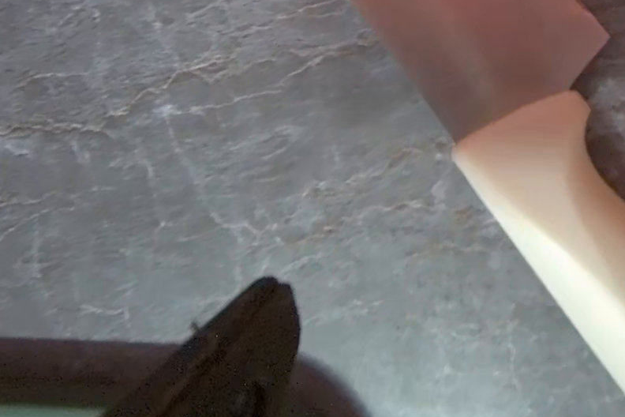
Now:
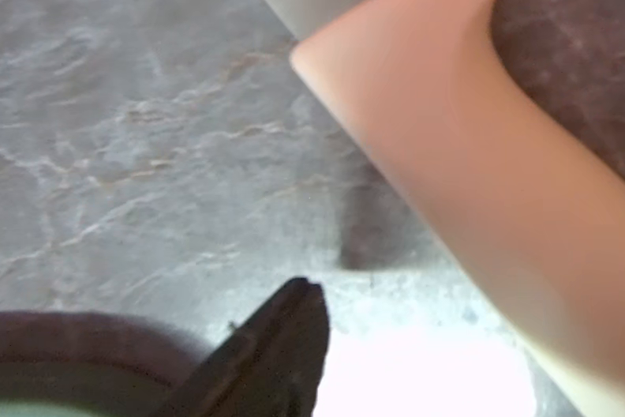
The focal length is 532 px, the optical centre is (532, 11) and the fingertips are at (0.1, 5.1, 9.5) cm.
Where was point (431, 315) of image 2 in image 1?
[523, 357]
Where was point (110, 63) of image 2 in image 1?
[303, 152]
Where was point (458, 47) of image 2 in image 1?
[570, 147]
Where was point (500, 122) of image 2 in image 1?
[595, 200]
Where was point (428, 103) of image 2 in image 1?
[548, 188]
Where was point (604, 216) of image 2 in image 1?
out of view
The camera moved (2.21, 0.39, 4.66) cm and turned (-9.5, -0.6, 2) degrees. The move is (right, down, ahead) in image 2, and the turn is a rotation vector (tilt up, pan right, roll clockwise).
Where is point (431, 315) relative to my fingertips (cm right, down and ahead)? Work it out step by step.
Same point in image 1: (523, 357)
Lens distortion: small
Corrected for the turn = (523, 357) rotated by (9.5, 0.6, -2) degrees = (539, 243)
Disparity in x = 539 - 431 = 108 px
Pixels from centre = 539 - 532 = 7 px
Depth = (focal length * move right - pixels from centre * move ahead) / disparity = (532 * 2.21 - 7 * 4.66) / 108 = (1175.72 - 32.62) / 108 = 1143.1 / 108 = 10.6 cm
Right of the camera ≈ -2.0 cm
Down from the camera ≈ 5.7 cm
From the fingertips = (right, down, depth) - fingertips = (-2.0, 5.7, 10.6) - (0.1, 5.1, 9.5) = (-2.1, 0.6, 1.1) cm
Between the fingers? maybe
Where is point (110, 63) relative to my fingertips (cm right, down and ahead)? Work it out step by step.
Same point in image 1: (303, 152)
Lens distortion: small
Corrected for the turn = (303, 152) rotated by (9.5, 0.6, -2) degrees = (320, 68)
Disparity in x = 320 - 110 = 210 px
Pixels from centre = 320 - 532 = -212 px
Depth = (focal length * move right - pixels from centre * move ahead) / disparity = (532 * 2.21 - (-212) * 4.66) / 210 = (1175.72 - (-987.92)) / 210 = 2163.64 / 210 = 10.3 cm
Right of the camera = (x - centre x) * depth / focal length = (110 - 532) * 10.3 / 532 = -8.2 cm
Down from the camera = (y - centre y) * depth / focal length = (63 - 11) * 10.3 / 532 = 1.0 cm
From the fingertips = (right, down, depth) - fingertips = (-8.2, 1.0, 10.3) - (0.1, 5.1, 9.5) = (-8.3, -4.1, 0.8) cm
Between the fingers? no
